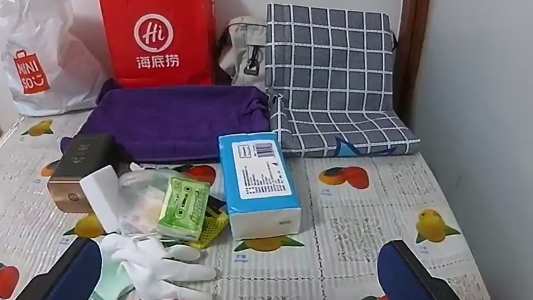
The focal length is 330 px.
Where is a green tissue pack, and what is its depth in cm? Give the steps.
Position in the image: (184, 203)
Endpoints: (176, 238), (191, 179)
Size in pixels = sqrt((191 - 176)**2 + (238 - 179)**2) = 61 px
Actual size ~ 7.6 cm
Distance from the camera = focal length * actual size / size in pixels = 330 * 7.6 / 61 = 41.1 cm
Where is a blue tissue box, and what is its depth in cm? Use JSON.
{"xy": [264, 206], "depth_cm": 38.1}
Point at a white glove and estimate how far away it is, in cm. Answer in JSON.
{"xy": [146, 263], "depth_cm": 33.2}
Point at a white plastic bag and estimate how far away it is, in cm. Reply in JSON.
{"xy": [52, 72], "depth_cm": 58.5}
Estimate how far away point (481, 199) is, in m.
0.496
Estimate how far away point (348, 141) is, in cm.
53.1
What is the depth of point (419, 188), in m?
0.476
